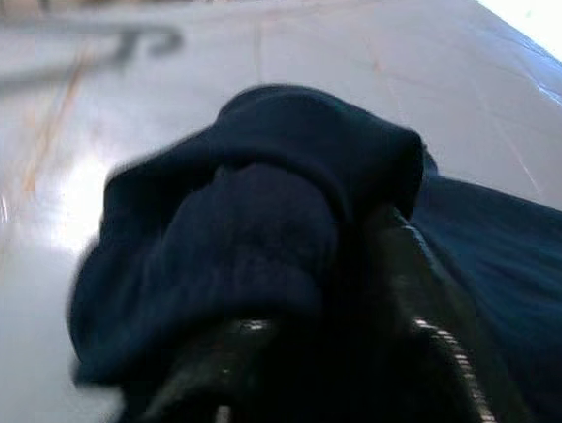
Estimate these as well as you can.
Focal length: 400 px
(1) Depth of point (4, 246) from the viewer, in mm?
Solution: About 151 mm from the camera.
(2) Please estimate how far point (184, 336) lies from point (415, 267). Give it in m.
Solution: roughly 0.038 m
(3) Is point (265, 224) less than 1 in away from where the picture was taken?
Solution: No.
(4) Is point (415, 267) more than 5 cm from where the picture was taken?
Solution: Yes.
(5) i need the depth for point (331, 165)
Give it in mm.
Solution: 84 mm, roughly.
